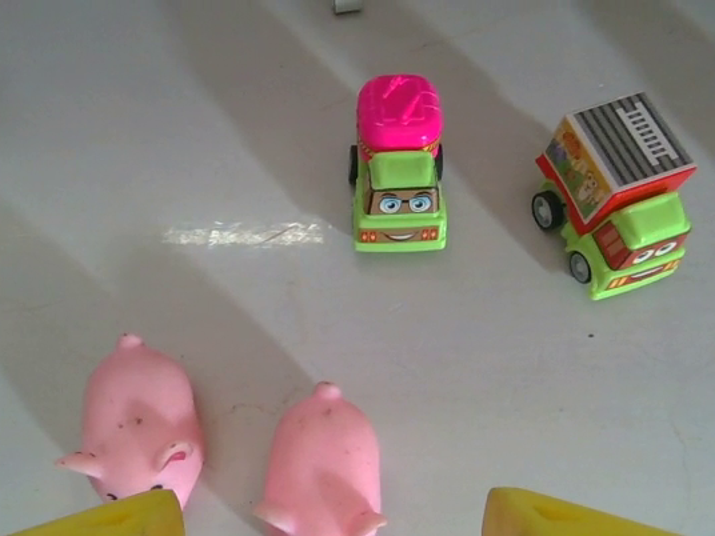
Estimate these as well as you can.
<question>Is the gripper pointing at the pink pig figurine at (319, 507) tightly enough, meaning within 0.49 inches? Reply YES or NO.</question>
<answer>NO.</answer>
<question>What's the approach-axis offset to the pink pig figurine at (319, 507) from the fingertips in inches?</question>
<answer>1.0 inches.</answer>
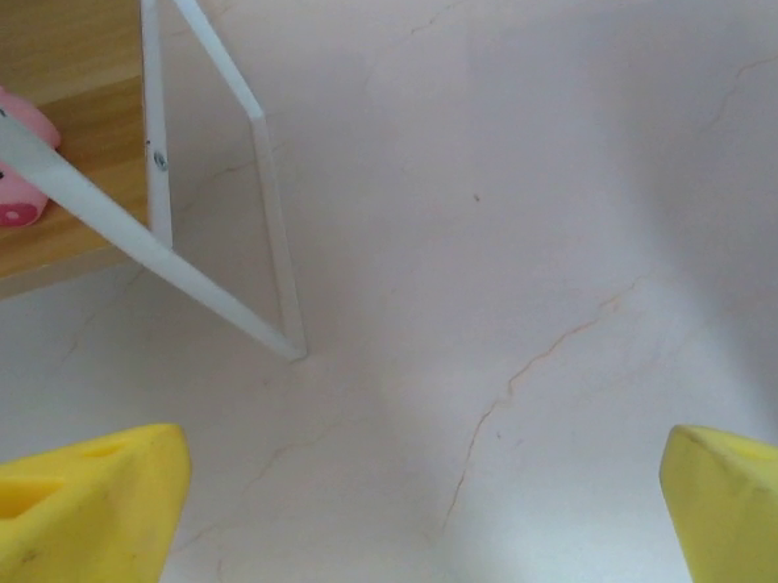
<question>What's the approach-axis offset to the pink-topped toy from the fingertips in inches?</question>
<answer>3.7 inches.</answer>
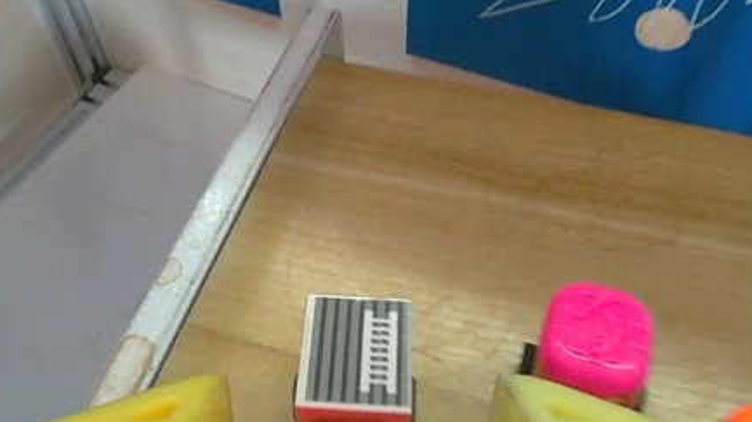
<question>What's the approach-axis offset to the pink-topped toy from the fingertips in inches?</question>
<answer>2.3 inches.</answer>
